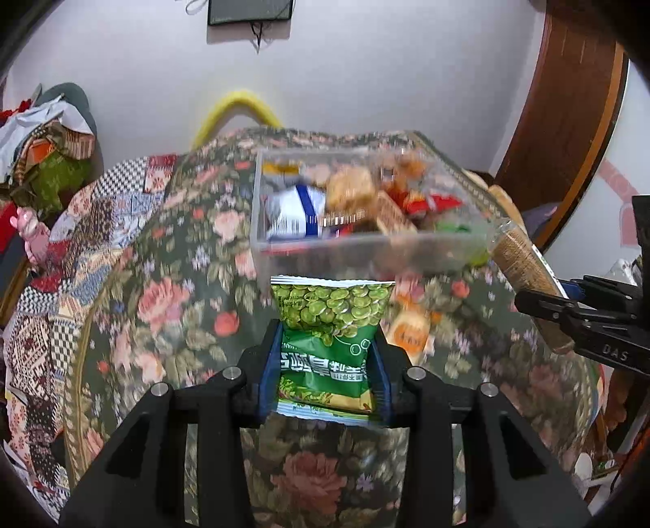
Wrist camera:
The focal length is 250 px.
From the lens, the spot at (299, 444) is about 15.6 cm away.
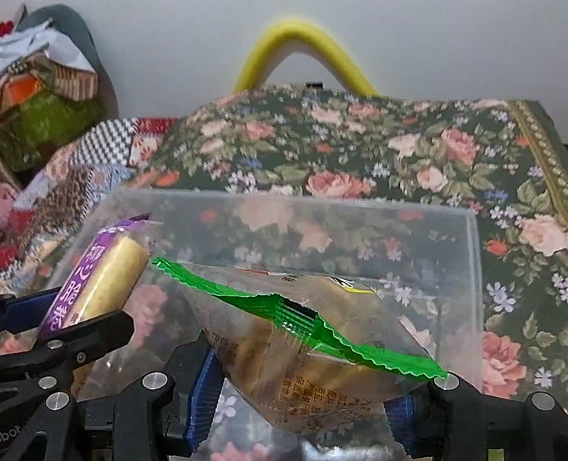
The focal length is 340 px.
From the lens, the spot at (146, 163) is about 46.2 cm away.
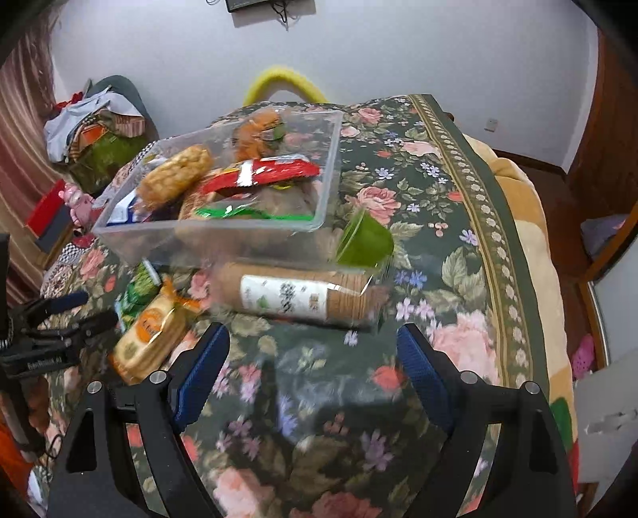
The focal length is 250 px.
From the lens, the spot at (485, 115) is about 100.7 cm away.
